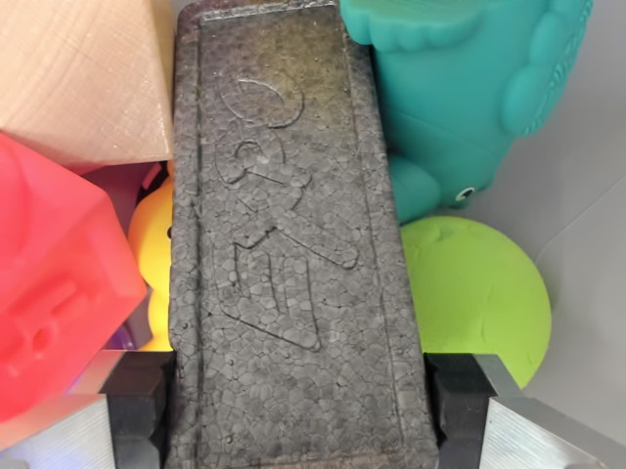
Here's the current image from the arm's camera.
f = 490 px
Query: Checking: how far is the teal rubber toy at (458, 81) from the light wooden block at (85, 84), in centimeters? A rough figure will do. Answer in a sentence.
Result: Measured in 3D, the distance from the teal rubber toy at (458, 81) to the light wooden block at (85, 84) is 9 cm.
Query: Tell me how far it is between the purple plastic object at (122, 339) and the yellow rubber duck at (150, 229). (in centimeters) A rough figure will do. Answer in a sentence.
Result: The straight-line distance between the purple plastic object at (122, 339) and the yellow rubber duck at (150, 229) is 5 cm.
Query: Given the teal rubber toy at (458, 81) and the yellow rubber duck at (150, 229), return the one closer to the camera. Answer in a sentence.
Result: Between the teal rubber toy at (458, 81) and the yellow rubber duck at (150, 229), the one that comes first in depth is the teal rubber toy.
